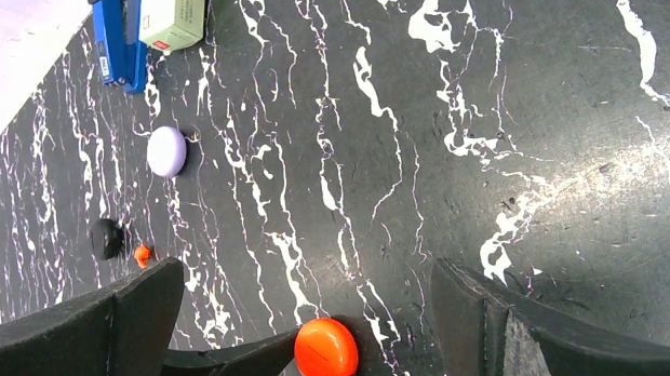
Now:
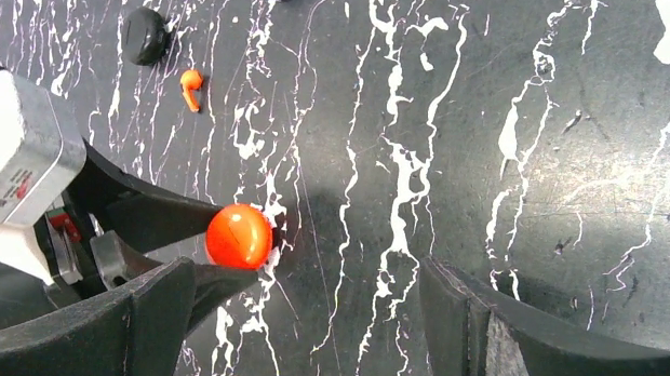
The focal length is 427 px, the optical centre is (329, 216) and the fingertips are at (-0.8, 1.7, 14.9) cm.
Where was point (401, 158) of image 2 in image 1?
[278, 240]
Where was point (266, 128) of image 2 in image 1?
[198, 262]
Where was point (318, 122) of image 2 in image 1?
[225, 243]
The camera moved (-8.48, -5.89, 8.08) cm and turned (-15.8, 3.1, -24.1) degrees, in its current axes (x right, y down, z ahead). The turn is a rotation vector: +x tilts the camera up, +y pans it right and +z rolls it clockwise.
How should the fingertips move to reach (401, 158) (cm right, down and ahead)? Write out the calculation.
Same point in image 1: (278, 240)
Lens distortion: small
With the camera's turn undone = (278, 240) rotated by (15.8, -3.1, 24.1) degrees = (273, 95)
Disparity in x = 273 − 401 = -128 px
Pixels from centre = 273 − 329 = -56 px
Depth = (focal length × move right − pixels from centre × move ahead) / disparity = (427 × (-8.48) − (-56) × 8.08) / (-128) = (-3620.96 − (-452.48)) / (-128) = -3168.48 / (-128) = 24.8 cm
Right of the camera = (x − centre x) × depth / focal length = (401 − 329) × 24.8 / 427 = 4.2 cm
Down from the camera = (y − centre y) × depth / focal length = (158 − 216) × 24.8 / 427 = -3.4 cm
From the fingertips = (right, down, depth) − fingertips = (4.2, -3.4, 24.8) − (-0.8, 1.7, 14.9) = (5.0, -5.1, 9.9) cm
If I closed now, would that point be between the fingertips? no
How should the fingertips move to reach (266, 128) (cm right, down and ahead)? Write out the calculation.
Same point in image 1: (198, 262)
Lens distortion: small
With the camera's turn undone = (198, 262) rotated by (15.8, -3.1, 24.1) degrees = (186, 81)
Disparity in x = 186 − 266 = -80 px
Pixels from centre = 186 − 329 = -143 px
Depth = (focal length × move right − pixels from centre × move ahead) / disparity = (427 × (-8.48) − (-143) × 8.08) / (-80) = (-3620.96 − (-1155.44)) / (-80) = -2465.52 / (-80) = 30.8 cm
Right of the camera = (x − centre x) × depth / focal length = (266 − 329) × 30.8 / 427 = -4.5 cm
Down from the camera = (y − centre y) × depth / focal length = (128 − 216) × 30.8 / 427 = -6.3 cm
From the fingertips = (right, down, depth) − fingertips = (-4.5, -6.3, 30.8) − (-0.8, 1.7, 14.9) = (-3.7, -8.0, 15.9) cm
If I closed now, would that point be between the fingertips? no
